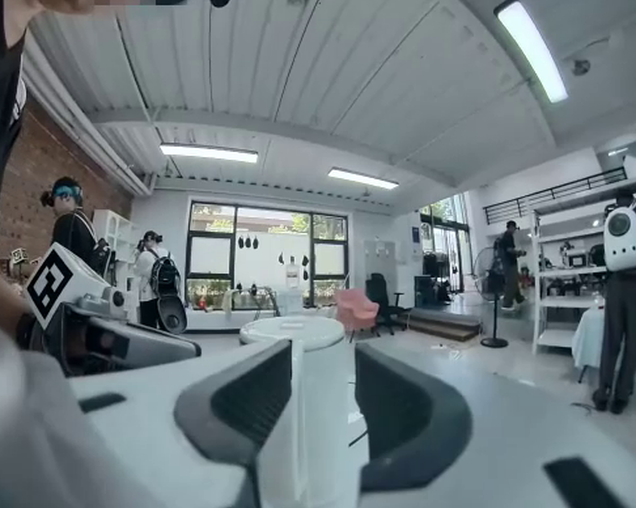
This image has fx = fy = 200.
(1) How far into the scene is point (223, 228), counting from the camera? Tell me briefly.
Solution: The camera is 3.85 m from point (223, 228).
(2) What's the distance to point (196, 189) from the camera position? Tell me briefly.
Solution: I'd estimate 3.38 m.
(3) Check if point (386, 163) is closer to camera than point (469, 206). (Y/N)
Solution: Y
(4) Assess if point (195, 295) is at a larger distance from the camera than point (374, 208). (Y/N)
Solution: N
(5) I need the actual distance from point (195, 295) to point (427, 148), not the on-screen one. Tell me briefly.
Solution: It comes to 4.79 m.
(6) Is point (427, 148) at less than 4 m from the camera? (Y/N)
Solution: Y
